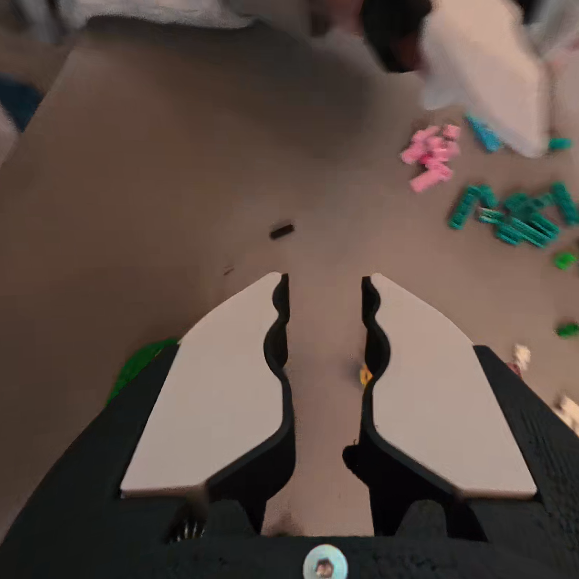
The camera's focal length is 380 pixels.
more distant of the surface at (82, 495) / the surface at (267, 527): The surface at (267, 527)
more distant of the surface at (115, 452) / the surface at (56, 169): The surface at (56, 169)
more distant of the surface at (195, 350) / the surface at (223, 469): The surface at (195, 350)
